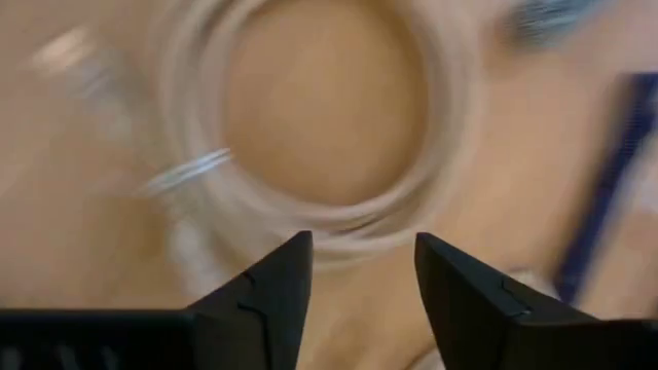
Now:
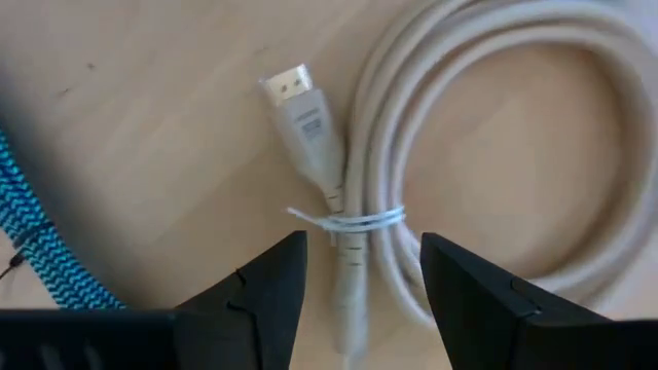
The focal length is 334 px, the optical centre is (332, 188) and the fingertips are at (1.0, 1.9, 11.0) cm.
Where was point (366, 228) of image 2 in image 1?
[193, 176]
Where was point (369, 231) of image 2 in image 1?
[198, 177]
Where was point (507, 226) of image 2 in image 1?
[338, 159]
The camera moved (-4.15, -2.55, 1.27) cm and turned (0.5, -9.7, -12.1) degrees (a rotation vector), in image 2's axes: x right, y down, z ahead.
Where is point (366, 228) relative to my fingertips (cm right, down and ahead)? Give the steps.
Match in image 1: (193, 176)
Lens distortion: small
With the camera's turn undone = (193, 176) rotated by (-0.5, 9.7, 12.1) degrees = (260, 158)
Shift in x = 260 - 366 = -106 px
Pixels from centre = 260 - 332 = -72 px
Depth = (focal length × move right - pixels from centre × move ahead) / shift = (334 × (-4.15) - (-72) × 1.27) / (-106) = (-1386.1 - (-91.44)) / (-106) = -1294.66 / (-106) = 12.2 cm
Right of the camera = (x - centre x) × depth / focal length = (366 - 332) × 12.2 / 334 = 1.2 cm
Down from the camera = (y - centre y) × depth / focal length = (228 - 188) × 12.2 / 334 = 1.5 cm
From the fingertips = (right, down, depth) - fingertips = (1.2, 1.5, 12.2) - (1.0, 1.9, 11.0) = (0.2, -0.4, 1.2) cm
Would closing now pinch that exact spot? maybe
